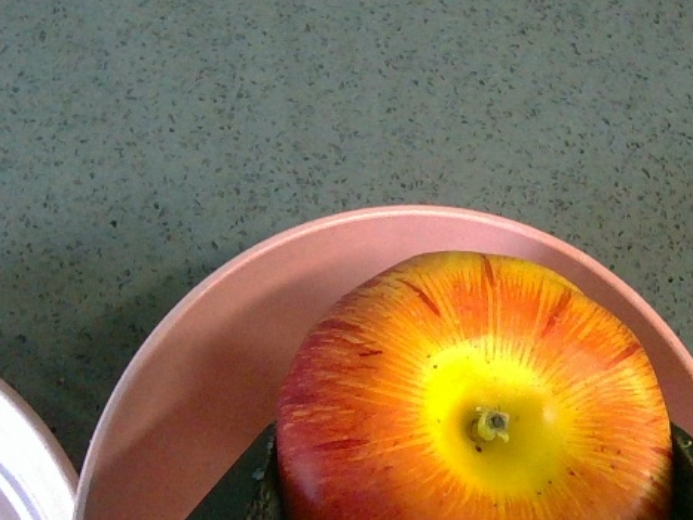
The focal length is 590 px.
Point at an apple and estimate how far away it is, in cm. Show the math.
Location: (474, 439)
Edges: (278, 452), (671, 452)
Size in the image = 671 - 278 = 393 px
Actual size ≈ 5.7 cm
Depth = focal length × actual size / size in the image = 590 × 5.7 / 393 = 8.6 cm
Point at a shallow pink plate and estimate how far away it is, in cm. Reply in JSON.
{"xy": [193, 397], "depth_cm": 12.6}
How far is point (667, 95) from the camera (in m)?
0.247
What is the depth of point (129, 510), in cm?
11.0
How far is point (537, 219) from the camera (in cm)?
21.3
